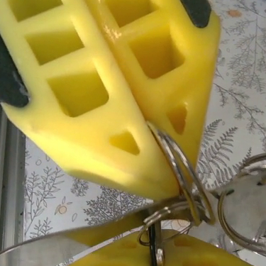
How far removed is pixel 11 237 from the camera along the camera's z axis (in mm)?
259

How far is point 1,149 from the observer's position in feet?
1.033

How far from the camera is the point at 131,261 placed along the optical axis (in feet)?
0.230

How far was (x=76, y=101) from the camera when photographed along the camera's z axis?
0.207ft

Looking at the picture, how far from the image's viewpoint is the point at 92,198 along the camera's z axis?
0.887ft

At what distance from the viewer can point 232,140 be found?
0.294 metres

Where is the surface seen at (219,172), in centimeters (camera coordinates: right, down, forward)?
(8.7, 4.0, 27.3)

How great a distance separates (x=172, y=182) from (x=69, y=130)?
2.4 centimetres

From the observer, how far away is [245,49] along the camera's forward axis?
1.229 feet

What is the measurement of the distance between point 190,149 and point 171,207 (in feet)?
0.048

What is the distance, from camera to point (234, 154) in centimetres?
28.3

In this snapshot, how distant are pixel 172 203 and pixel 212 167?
0.739 ft

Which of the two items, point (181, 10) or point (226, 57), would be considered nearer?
point (181, 10)

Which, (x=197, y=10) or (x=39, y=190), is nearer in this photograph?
(x=197, y=10)

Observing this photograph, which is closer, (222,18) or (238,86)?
(238,86)

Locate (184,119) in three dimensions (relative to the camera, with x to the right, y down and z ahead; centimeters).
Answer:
(1.2, -0.3, 6.3)
